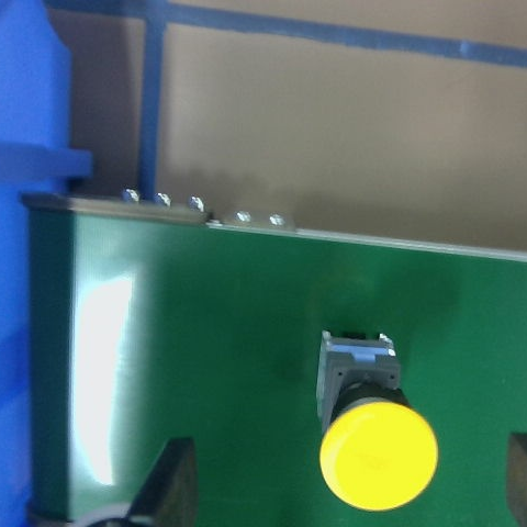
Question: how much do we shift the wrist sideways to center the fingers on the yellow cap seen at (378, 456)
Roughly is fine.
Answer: 0.01 m to the right

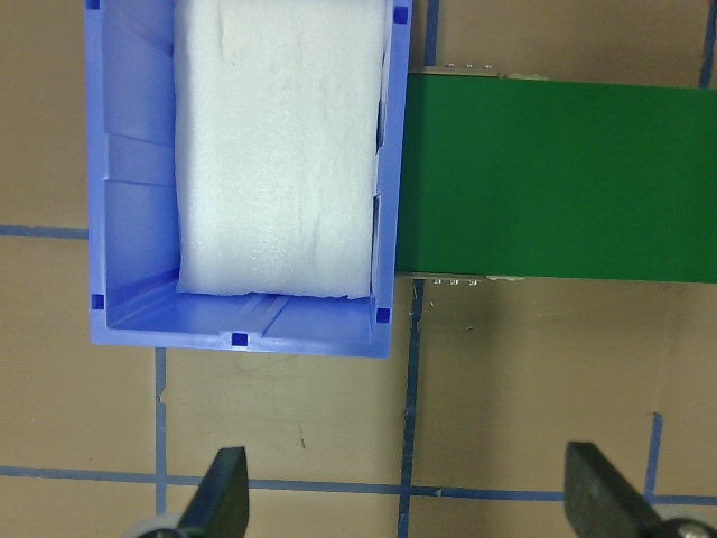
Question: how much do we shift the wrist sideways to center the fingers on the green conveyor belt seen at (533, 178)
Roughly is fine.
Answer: 0.12 m to the right

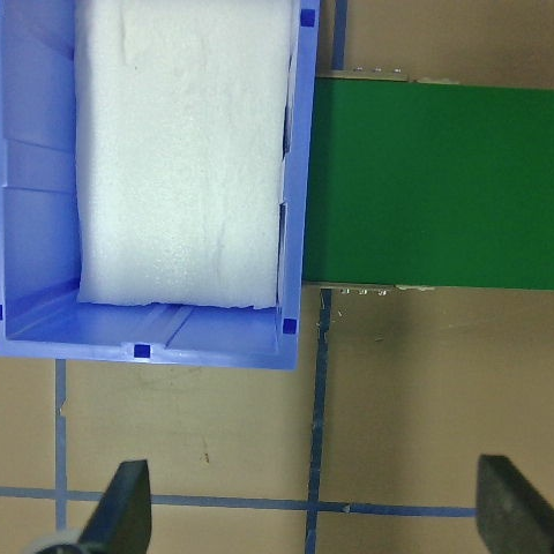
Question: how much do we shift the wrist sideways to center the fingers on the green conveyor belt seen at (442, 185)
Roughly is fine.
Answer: 0.12 m to the right

